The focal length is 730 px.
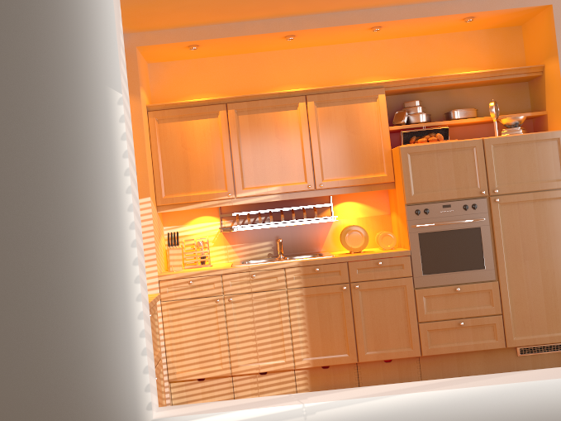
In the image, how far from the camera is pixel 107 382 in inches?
65.2

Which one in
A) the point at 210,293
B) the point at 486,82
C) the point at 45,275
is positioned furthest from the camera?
the point at 486,82

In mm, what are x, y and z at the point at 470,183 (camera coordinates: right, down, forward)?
(1351, -196, 5284)

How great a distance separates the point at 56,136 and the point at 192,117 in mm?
3862

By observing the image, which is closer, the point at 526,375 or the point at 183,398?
the point at 526,375

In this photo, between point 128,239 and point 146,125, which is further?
point 146,125

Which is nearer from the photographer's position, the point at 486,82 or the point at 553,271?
the point at 553,271

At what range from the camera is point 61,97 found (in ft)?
5.42

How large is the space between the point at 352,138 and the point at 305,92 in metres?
0.50

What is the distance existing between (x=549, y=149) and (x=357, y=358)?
2.02 m

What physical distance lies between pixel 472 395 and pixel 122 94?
1048 mm

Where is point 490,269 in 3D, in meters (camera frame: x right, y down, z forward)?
(1.48, 0.41, 5.28)

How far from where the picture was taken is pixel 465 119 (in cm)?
558

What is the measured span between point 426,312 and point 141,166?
2.27 metres

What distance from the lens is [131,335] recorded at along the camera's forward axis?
1.66m

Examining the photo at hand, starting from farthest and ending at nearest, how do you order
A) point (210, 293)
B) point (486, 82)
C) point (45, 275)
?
point (486, 82), point (210, 293), point (45, 275)

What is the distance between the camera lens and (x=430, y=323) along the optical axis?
17.3 ft

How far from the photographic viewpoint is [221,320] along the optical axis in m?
5.20

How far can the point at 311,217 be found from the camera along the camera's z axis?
581 centimetres

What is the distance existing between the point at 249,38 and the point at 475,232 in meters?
2.14

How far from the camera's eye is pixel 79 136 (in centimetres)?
166

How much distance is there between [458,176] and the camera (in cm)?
528

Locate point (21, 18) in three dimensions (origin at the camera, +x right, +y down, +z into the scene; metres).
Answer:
(-0.60, -0.44, 1.65)
